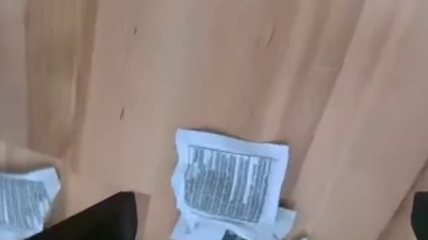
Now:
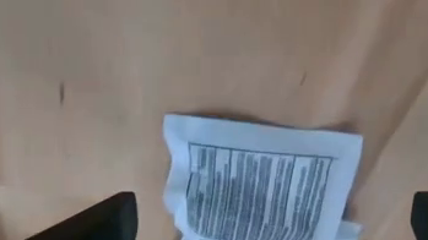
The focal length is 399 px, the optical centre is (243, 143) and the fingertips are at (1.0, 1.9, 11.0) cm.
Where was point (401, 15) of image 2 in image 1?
[302, 78]
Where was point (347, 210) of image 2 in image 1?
[285, 198]
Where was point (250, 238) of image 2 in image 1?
[221, 210]
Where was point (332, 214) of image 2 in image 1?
[273, 197]
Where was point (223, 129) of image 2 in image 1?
[208, 138]
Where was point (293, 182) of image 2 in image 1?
[249, 173]
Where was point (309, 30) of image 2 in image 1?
[255, 84]
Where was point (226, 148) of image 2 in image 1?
[209, 149]
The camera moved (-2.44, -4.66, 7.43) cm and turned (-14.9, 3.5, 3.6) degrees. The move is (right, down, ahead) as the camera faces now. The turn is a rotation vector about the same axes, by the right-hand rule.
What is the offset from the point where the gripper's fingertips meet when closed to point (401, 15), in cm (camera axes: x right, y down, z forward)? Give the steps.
Match in image 1: (302, 78)
Lens distortion: small
With the camera's turn undone = (302, 78) rotated by (14.9, -3.5, -3.6) degrees = (273, -38)
Shift in x = 273 − 401 = -128 px
Pixels from centre = 273 − 243 = 30 px
Depth = (focal length × move right − pixels from centre × move ahead) ÷ shift = (399 × (-2.44) − 30 × 7.43) ÷ (-128) = (-973.56 − 222.9) ÷ (-128) = -1196.46 ÷ (-128) = 9.3 cm
Right of the camera = (x − centre x) × depth ÷ focal length = (401 − 243) × 9.3 ÷ 399 = 3.7 cm
Down from the camera = (y − centre y) × depth ÷ focal length = (15 − 143) × 9.3 ÷ 399 = -3.0 cm
From the fingertips = (right, down, depth) − fingertips = (3.7, -3.0, 9.3) − (1.0, 1.9, 11.0) = (2.7, -4.9, -1.7) cm
Is that point where the fingertips would close? no
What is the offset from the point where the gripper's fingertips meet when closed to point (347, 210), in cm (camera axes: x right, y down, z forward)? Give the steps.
Match in image 1: (285, 198)
Lens distortion: small
With the camera's turn undone = (285, 198) rotated by (14.9, -3.5, -3.6) degrees = (260, 92)
Shift in y = 92 − 210 = -118 px
Pixels from centre = 92 − 143 = -51 px
Depth = (focal length × move down − pixels from centre × move ahead) ÷ shift = (399 × (-4.66) − (-51) × 7.43) ÷ (-118) = (-1859.34 − (-378.93)) ÷ (-118) = -1480.41 ÷ (-118) = 12.5 cm
Right of the camera = (x − centre x) × depth ÷ focal length = (347 − 243) × 12.5 ÷ 399 = 3.3 cm
Down from the camera = (y − centre y) × depth ÷ focal length = (210 − 143) × 12.5 ÷ 399 = 2.1 cm
From the fingertips = (right, down, depth) − fingertips = (3.3, 2.1, 12.5) − (1.0, 1.9, 11.0) = (2.3, 0.2, 1.5) cm
Is that point where the fingertips would close? maybe
